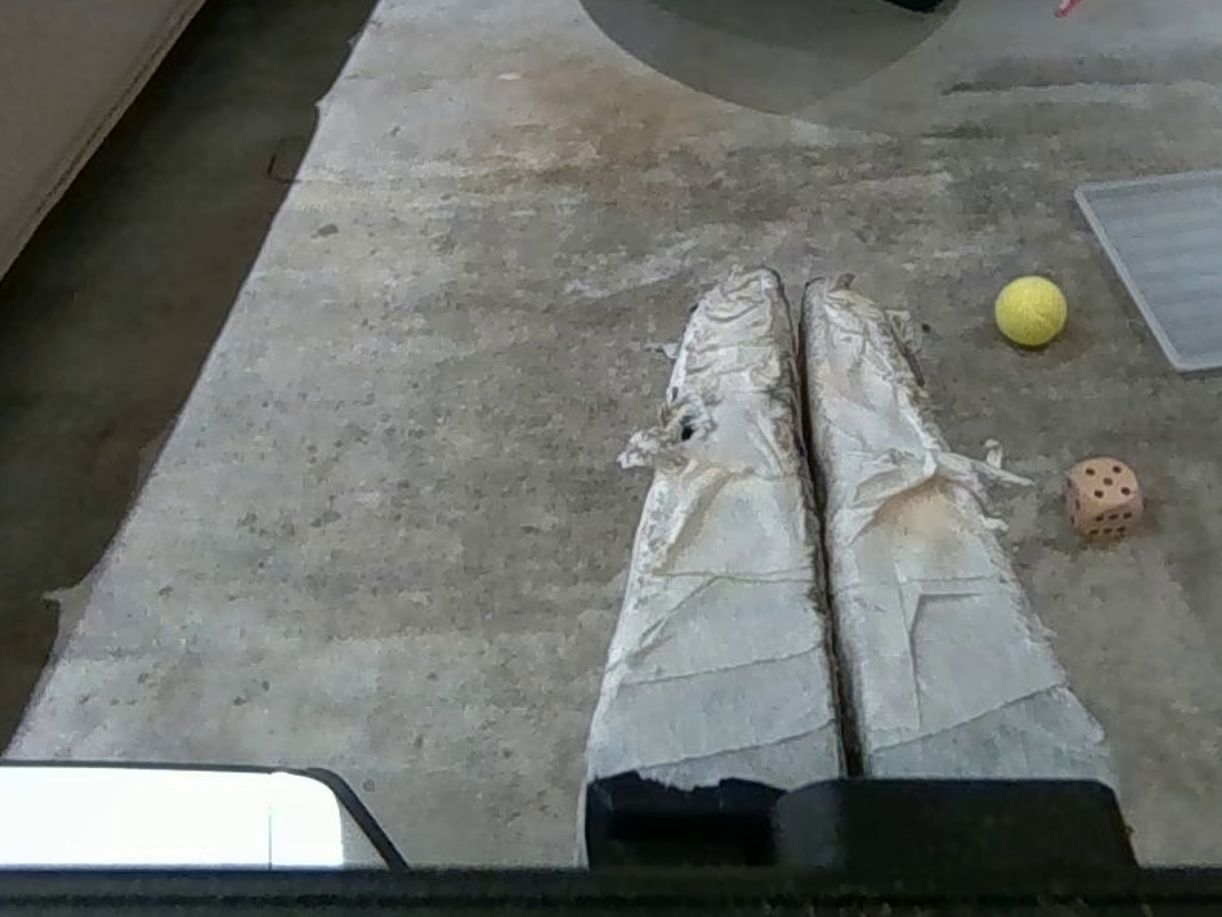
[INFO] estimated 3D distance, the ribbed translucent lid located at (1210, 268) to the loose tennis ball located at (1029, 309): 24.0 centimetres
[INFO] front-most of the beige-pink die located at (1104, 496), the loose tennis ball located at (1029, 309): The beige-pink die
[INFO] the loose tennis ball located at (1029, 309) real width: 6.9 centimetres
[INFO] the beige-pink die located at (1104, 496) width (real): 5.9 centimetres
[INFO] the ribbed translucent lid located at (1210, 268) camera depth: 101.8 centimetres
